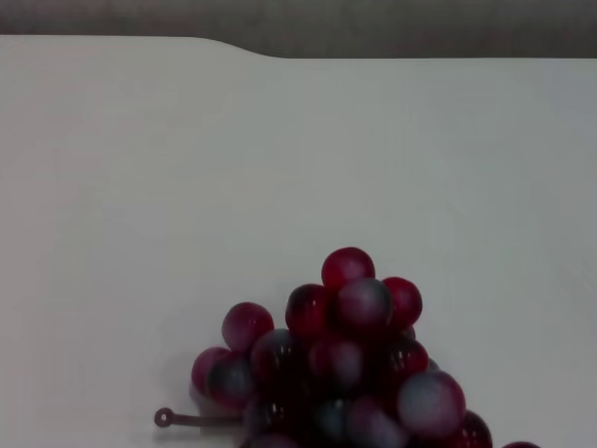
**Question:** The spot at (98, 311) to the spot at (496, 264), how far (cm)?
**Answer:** 17.3

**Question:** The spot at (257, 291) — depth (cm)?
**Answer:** 25.4

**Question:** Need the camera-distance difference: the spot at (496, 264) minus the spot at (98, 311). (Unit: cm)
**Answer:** 4.9

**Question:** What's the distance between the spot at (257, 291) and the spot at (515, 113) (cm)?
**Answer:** 21.3

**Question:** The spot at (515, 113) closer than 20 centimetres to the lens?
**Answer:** nope

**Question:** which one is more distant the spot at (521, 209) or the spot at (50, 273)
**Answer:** spot at (521, 209)

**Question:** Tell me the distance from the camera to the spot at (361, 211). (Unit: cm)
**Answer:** 29.7

